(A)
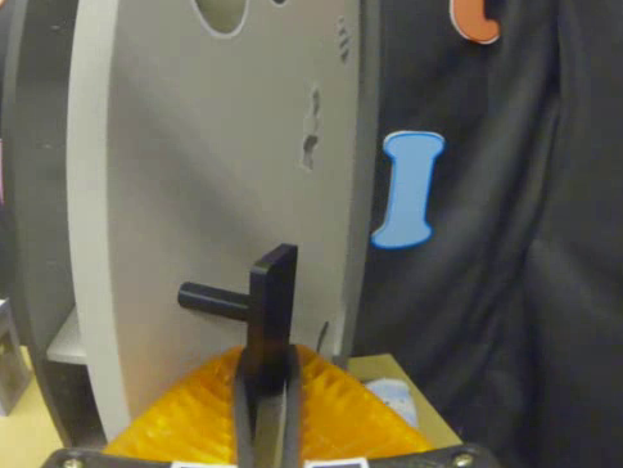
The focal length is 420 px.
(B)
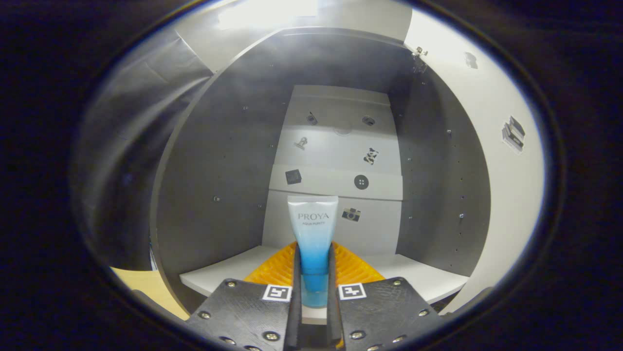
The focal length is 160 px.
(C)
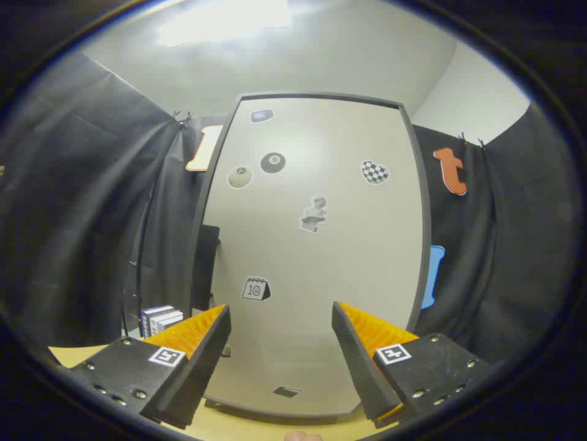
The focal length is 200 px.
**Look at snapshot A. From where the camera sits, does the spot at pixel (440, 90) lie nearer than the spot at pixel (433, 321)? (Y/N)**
Y

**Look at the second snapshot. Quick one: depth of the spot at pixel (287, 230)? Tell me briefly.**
Approximately 392 millimeters.

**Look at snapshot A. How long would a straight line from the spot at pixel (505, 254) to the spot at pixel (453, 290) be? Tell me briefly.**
It comes to 141 millimeters.

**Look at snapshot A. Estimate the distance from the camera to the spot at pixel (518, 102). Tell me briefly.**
It's roughly 721 millimeters from the lens.

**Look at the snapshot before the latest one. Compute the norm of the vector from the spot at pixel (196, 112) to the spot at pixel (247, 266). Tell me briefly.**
Somewhere around 266 millimeters.

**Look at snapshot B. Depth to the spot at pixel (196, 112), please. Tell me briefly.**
Roughly 126 millimeters from the viewpoint.

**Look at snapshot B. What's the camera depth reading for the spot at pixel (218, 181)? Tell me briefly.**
Maybe 199 millimeters.

